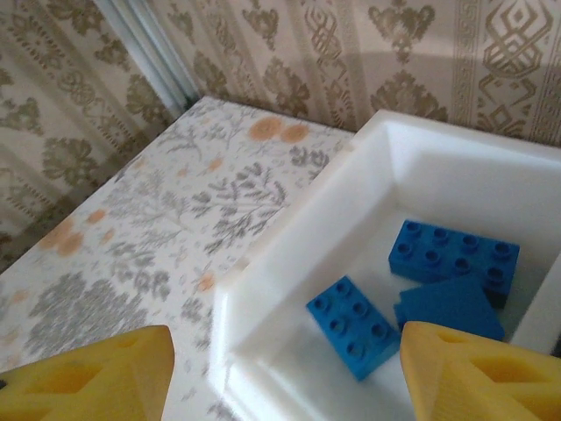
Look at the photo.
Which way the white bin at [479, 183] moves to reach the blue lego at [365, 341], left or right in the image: left.
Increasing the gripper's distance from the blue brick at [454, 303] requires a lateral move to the left.
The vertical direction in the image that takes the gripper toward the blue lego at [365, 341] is down.
